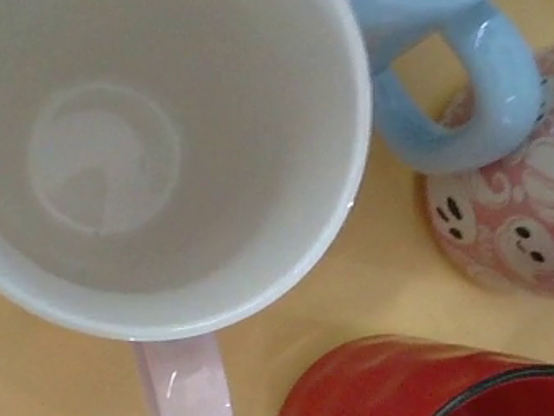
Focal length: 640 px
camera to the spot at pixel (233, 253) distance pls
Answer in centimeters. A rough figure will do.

That's 13 centimeters.

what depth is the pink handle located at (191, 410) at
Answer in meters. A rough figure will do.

It's about 0.12 meters away.

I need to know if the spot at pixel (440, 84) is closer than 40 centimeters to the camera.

yep

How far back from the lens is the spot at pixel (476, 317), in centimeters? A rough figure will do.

25 centimeters from the camera.

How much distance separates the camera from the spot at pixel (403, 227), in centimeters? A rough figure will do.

That's 24 centimeters.

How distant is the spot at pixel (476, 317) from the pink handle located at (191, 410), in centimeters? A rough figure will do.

Approximately 15 centimeters.

